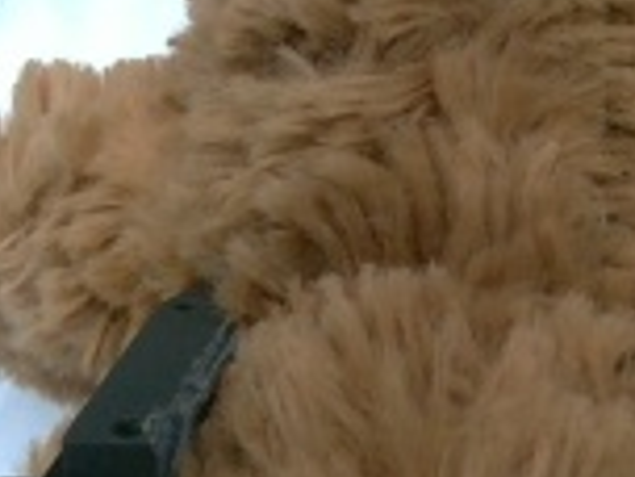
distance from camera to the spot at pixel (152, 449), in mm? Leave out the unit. 75
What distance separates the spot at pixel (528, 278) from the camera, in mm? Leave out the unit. 83
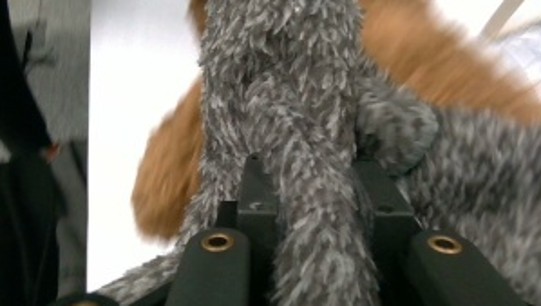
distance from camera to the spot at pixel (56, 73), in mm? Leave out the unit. 1244
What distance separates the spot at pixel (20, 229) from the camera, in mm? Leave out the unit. 308
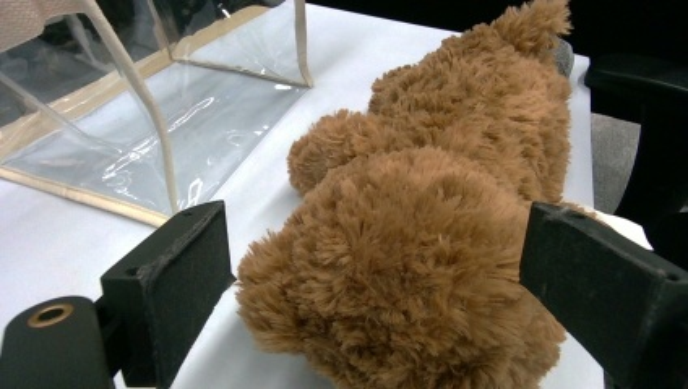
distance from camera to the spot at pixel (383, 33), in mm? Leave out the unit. 546
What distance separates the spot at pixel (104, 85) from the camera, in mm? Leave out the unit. 426
